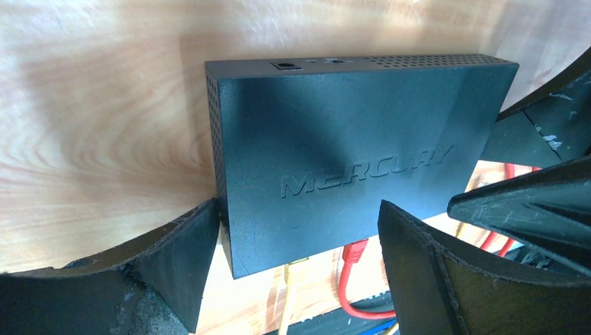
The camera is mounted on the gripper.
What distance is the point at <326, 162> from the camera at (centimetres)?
Looks like 13.5cm.
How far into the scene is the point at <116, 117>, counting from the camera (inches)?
4.4in from the camera.
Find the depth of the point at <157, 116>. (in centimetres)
Somewhere near 11.8cm.
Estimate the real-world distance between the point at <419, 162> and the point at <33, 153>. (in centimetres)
Best guess: 17.0cm.
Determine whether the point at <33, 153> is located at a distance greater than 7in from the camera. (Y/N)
N.
